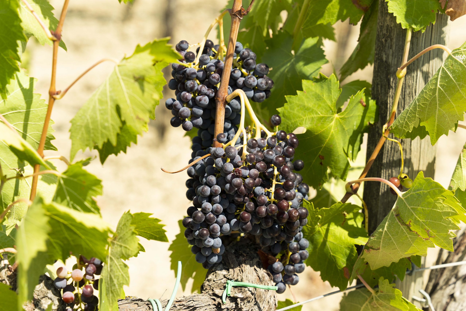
Work out how long the leaf stalk @ (80, 76) is. Answer: 7.1 centimeters
how far away is the green plastic tie @ (244, 285) from the camera in this shot Answer: 59.8 centimeters
What is the distance between the camera and the leaf stalk @ (80, 76)? Answer: 48.7 centimeters
Can you estimate how long the green grape leaf @ (123, 101) is? Answer: 15.1 centimeters
What distance is the green grape leaf @ (123, 101) from the camera at? Answer: 48.5 centimeters
